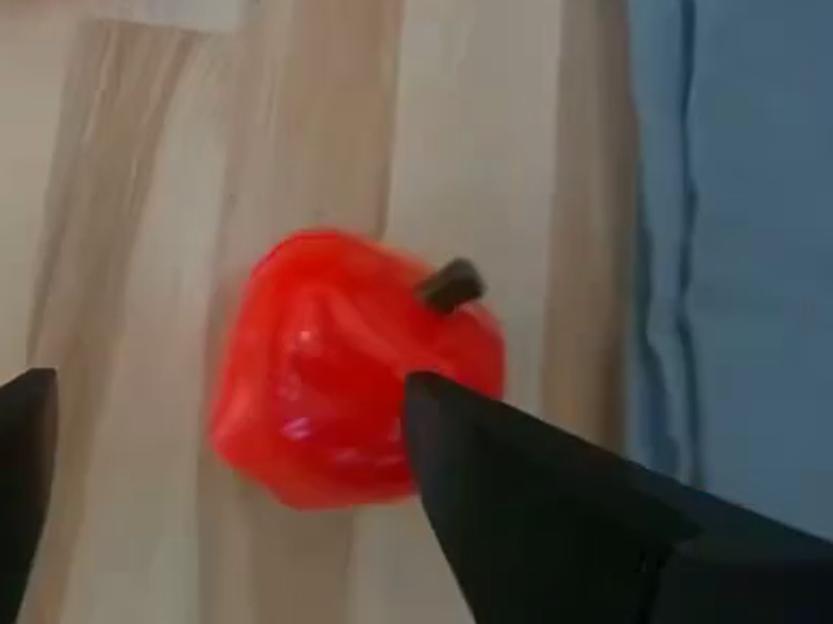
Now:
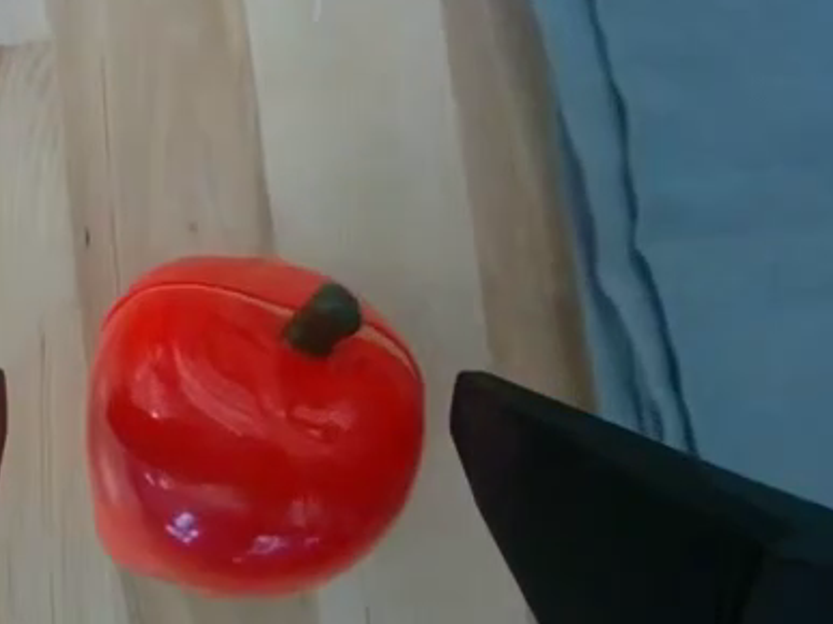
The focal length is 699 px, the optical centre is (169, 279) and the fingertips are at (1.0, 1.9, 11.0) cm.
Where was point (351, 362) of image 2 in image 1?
[463, 323]
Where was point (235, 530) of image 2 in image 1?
[338, 439]
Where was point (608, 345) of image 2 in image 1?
[643, 387]
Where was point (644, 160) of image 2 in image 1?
[703, 243]
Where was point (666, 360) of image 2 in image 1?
[690, 407]
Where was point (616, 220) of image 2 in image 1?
[670, 287]
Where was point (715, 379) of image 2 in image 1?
[727, 432]
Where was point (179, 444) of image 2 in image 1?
[311, 364]
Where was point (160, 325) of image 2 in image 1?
[312, 272]
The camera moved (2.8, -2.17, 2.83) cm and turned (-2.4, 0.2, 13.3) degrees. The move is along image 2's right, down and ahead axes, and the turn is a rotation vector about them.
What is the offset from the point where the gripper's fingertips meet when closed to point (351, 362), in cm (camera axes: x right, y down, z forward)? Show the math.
Match in image 1: (463, 323)
Lens distortion: small
With the camera's turn undone = (463, 323) rotated by (2.4, -0.2, -13.3) degrees = (459, 225)
Parallax in y = 225 − 362 = -137 px
Pixels from centre = 225 − 279 = -54 px
Depth = (focal length × move down − pixels from centre × move ahead) ÷ parallax = (699 × (-2.17) − (-54) × 2.83) ÷ (-137) = (-1516.83 − (-152.82)) ÷ (-137) = -1364.01 ÷ (-137) = 10.0 cm
Right of the camera = (x − centre x) × depth ÷ focal length = (351 − 169) × 10.0 ÷ 699 = 2.6 cm
Down from the camera = (y − centre y) × depth ÷ focal length = (362 − 279) × 10.0 ÷ 699 = 1.2 cm
From the fingertips = (right, down, depth) − fingertips = (2.6, 1.2, 10.0) − (1.0, 1.9, 11.0) = (1.6, -0.7, -1.0) cm
Would closing now pinch that exact spot? yes
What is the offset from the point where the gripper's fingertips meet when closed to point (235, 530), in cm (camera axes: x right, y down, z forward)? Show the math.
Match in image 1: (338, 439)
Lens distortion: small
With the camera's turn undone = (338, 439) rotated by (2.4, -0.2, -13.3) degrees = (363, 366)
Parallax in y = 366 − 530 = -164 px
Pixels from centre = 366 − 279 = 87 px
Depth = (focal length × move down − pixels from centre × move ahead) ÷ parallax = (699 × (-2.17) − 87 × 2.83) ÷ (-164) = (-1516.83 − 246.21) ÷ (-164) = -1763.04 ÷ (-164) = 10.8 cm
Right of the camera = (x − centre x) × depth ÷ focal length = (235 − 169) × 10.8 ÷ 699 = 1.0 cm
Down from the camera = (y − centre y) × depth ÷ focal length = (530 − 279) × 10.8 ÷ 699 = 3.9 cm
From the fingertips = (right, down, depth) − fingertips = (1.0, 3.9, 10.8) − (1.0, 1.9, 11.0) = (0.0, 2.0, -0.2) cm
Would closing now pinch that exact spot? no
